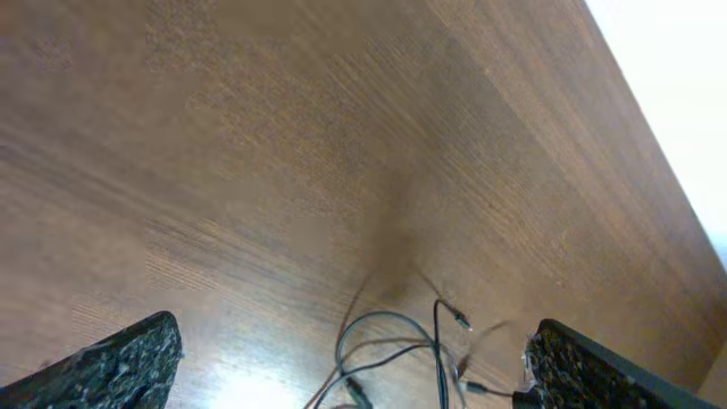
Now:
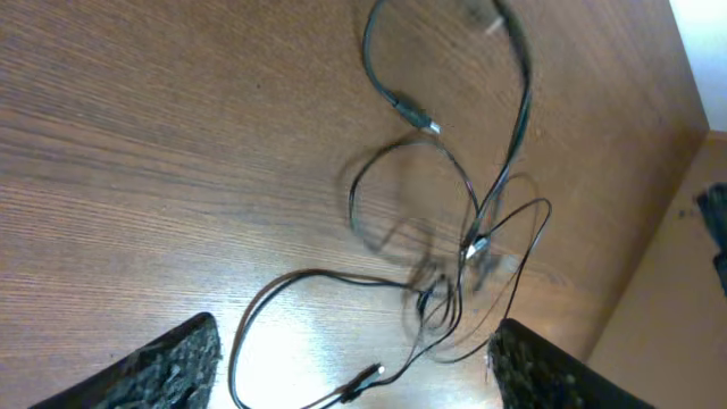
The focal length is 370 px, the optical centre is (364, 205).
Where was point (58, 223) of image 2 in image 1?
[188, 292]
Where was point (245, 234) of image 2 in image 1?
[305, 326]
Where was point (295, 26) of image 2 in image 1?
[378, 182]
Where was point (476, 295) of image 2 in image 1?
out of view
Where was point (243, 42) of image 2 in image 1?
[341, 189]
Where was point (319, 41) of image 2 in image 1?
[392, 193]
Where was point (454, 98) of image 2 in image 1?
[487, 245]
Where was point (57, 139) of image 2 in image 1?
[209, 236]
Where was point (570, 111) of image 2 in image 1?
[590, 269]
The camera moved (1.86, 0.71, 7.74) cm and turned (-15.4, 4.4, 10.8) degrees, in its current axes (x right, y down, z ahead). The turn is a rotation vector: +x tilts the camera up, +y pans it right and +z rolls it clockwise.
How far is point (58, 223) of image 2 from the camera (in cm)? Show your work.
Same point in image 1: (188, 292)
Lens distortion: small
Without the rotation = (188, 292) rotated by (15.4, -4.4, -10.8) degrees = (170, 227)
Parallax in x = 170 - 58 = 112 px
Pixels from centre = 170 - 364 = -194 px
Depth = (focal length * move right - pixels from centre * move ahead) / parallax = (370 * 1.86 - (-194) * 7.74) / 112 = (688.2 - (-1501.56)) / 112 = 2189.76 / 112 = 19.6 cm
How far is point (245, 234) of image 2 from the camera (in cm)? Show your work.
Same point in image 1: (305, 326)
Lens distortion: small
Without the rotation = (305, 326) rotated by (15.4, -4.4, -10.8) degrees = (293, 235)
Parallax in x = 293 - 245 = 48 px
Pixels from centre = 293 - 364 = -71 px
Depth = (focal length * move right - pixels from centre * move ahead) / parallax = (370 * 1.86 - (-71) * 7.74) / 48 = (688.2 - (-549.54)) / 48 = 1237.74 / 48 = 25.8 cm
